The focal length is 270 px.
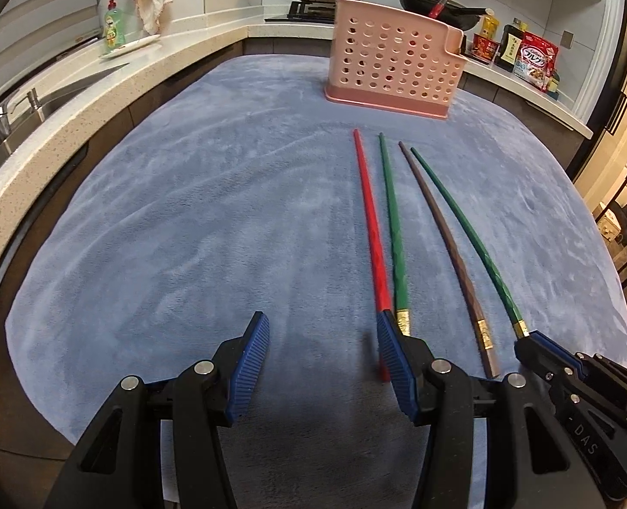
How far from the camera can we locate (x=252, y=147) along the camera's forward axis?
9.12 inches

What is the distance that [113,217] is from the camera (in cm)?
17.2

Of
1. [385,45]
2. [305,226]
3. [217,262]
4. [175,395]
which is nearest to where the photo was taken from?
[175,395]

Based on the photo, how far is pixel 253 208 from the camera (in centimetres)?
18.7

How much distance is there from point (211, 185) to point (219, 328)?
0.388 ft

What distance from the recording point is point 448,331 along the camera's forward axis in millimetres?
145

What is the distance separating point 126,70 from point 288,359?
48.9cm

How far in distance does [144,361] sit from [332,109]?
31.9 centimetres

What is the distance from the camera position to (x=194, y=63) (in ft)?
1.288

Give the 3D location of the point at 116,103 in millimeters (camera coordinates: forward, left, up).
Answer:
(244, 272, 203)

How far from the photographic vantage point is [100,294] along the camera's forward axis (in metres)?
0.137

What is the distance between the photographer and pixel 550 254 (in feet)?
0.628

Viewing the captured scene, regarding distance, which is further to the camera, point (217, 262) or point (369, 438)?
point (217, 262)

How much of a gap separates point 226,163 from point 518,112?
959mm

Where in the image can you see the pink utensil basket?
(393,74)

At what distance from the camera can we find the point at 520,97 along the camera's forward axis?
56.3 cm

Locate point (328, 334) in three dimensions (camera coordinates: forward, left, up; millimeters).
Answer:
(142, -8, -44)

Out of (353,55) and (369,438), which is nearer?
(369,438)
